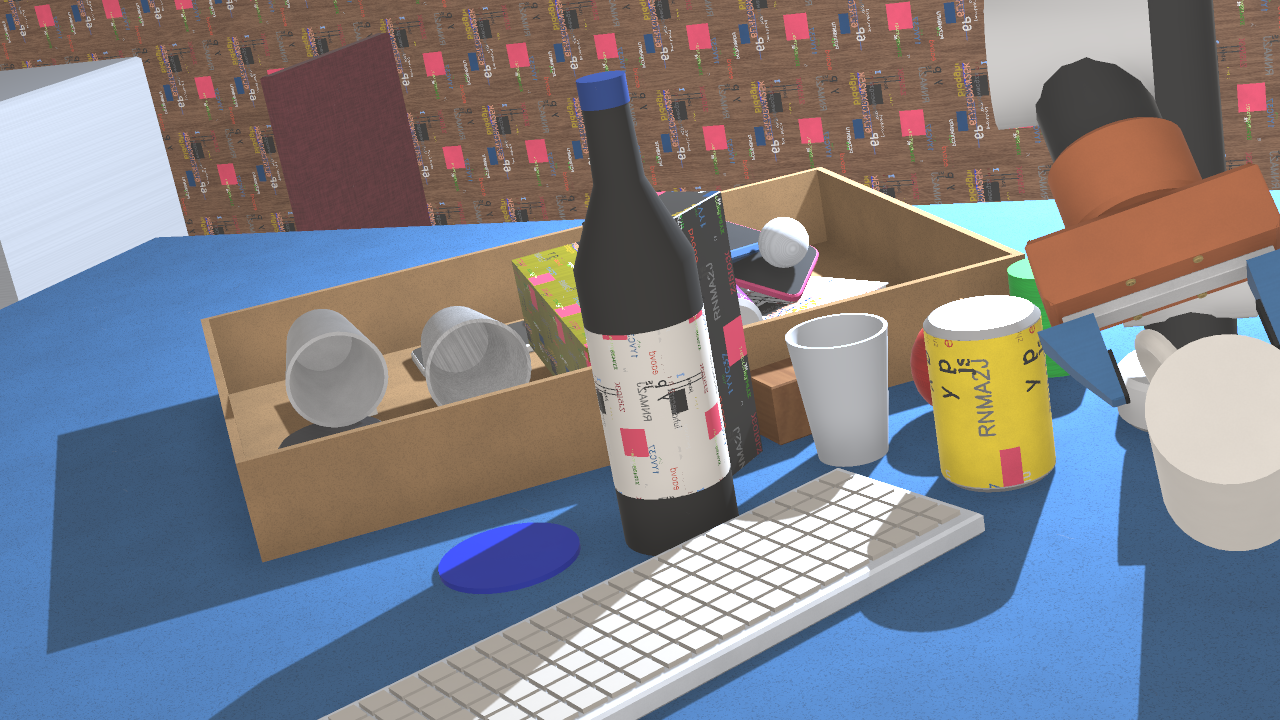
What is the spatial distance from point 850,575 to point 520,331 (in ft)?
2.050

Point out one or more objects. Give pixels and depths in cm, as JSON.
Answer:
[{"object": "cup", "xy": [844, 385], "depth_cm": 116.5}]

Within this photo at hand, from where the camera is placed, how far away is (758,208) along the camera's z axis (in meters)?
1.675

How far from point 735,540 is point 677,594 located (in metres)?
0.071

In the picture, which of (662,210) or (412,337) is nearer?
(662,210)

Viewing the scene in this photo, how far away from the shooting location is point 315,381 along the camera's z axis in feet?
4.533

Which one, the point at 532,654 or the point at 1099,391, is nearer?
the point at 1099,391

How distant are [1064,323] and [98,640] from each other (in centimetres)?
65.2

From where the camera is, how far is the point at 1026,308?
110.2 cm

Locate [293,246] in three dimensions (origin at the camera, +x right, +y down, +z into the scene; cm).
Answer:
(-41.3, -13.5, 208.4)

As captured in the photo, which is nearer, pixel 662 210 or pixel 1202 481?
pixel 1202 481

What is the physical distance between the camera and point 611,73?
3.445 ft

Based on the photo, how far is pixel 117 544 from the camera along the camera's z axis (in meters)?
1.289

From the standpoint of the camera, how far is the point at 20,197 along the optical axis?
226.1 centimetres

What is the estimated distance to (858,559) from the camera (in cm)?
102.2

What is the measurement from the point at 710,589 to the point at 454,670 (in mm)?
155

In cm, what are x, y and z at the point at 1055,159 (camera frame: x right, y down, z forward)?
(22.0, -10.6, 92.9)

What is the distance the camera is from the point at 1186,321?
44.61 inches
